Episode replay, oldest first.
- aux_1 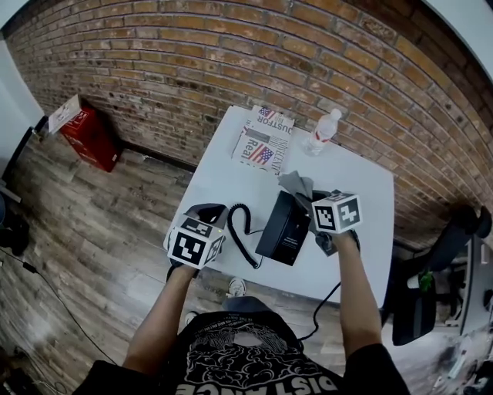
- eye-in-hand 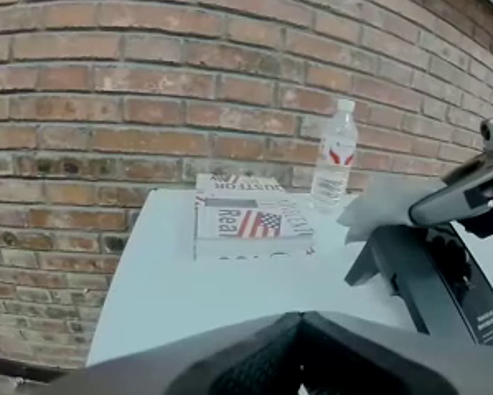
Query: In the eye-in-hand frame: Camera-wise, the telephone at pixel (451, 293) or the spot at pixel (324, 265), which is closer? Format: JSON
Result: {"estimate": "telephone at pixel (451, 293)"}
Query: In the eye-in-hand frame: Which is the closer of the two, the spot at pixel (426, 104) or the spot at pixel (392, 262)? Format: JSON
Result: {"estimate": "spot at pixel (392, 262)"}
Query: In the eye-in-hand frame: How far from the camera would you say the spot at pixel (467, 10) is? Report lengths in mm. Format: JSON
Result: {"estimate_mm": 456}
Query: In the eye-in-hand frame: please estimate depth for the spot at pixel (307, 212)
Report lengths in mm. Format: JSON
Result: {"estimate_mm": 486}
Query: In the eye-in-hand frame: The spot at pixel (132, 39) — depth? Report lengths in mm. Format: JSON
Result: {"estimate_mm": 416}
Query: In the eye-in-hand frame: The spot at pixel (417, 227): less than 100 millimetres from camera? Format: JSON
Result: {"estimate": false}
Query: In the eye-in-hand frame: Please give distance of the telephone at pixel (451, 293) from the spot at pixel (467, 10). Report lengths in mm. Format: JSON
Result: {"estimate_mm": 856}
